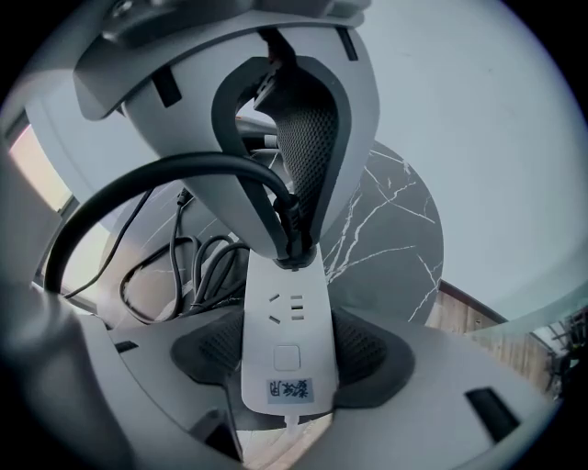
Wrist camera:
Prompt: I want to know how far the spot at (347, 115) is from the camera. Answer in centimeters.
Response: 5.0 cm.

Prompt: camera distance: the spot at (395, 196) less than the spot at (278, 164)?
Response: Yes.

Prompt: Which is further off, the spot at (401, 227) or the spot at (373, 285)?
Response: The spot at (401, 227).

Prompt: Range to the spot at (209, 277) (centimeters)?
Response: 10.7 cm.

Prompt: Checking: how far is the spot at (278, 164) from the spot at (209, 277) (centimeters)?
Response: 21.1 cm.

